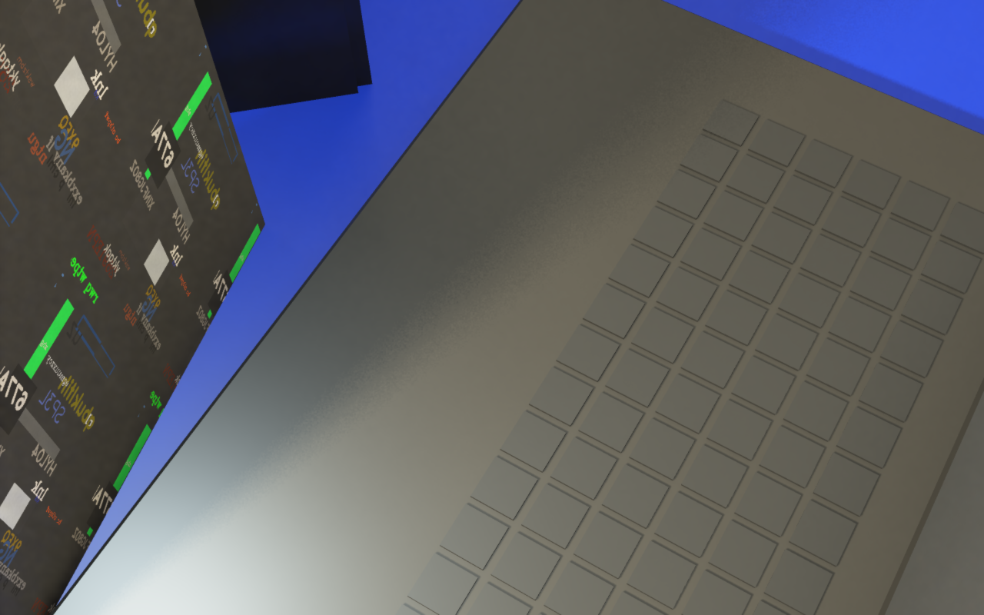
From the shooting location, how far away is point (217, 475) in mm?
410

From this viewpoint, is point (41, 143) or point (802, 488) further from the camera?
point (802, 488)

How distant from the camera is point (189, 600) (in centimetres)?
38.9

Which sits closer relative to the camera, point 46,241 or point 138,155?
point 46,241

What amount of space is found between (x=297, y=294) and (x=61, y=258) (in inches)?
4.52

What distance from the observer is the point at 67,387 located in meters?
0.364

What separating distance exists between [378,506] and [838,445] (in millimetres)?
152

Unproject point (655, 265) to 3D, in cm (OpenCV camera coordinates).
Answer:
(5.8, -1.5, 44.5)

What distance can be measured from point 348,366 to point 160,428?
69 millimetres

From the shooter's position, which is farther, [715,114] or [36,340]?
[715,114]

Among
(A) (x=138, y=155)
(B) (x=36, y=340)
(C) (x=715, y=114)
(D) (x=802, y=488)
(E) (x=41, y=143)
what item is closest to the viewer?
(E) (x=41, y=143)

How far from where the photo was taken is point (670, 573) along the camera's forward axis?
1.280ft

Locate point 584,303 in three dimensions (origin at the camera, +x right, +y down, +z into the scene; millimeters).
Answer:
(33, -1, 439)

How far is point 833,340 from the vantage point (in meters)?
0.430

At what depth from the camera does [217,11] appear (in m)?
0.448

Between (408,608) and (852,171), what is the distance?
230mm

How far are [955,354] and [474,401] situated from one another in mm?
165

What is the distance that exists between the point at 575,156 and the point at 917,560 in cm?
19.0

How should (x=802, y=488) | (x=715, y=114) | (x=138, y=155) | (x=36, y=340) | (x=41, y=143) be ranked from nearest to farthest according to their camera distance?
1. (x=41, y=143)
2. (x=36, y=340)
3. (x=138, y=155)
4. (x=802, y=488)
5. (x=715, y=114)

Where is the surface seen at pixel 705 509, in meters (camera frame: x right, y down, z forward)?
(0.068, 0.065, 0.400)

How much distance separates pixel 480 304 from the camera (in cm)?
43.9

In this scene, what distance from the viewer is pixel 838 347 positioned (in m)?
0.428

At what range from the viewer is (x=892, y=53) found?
1.664ft
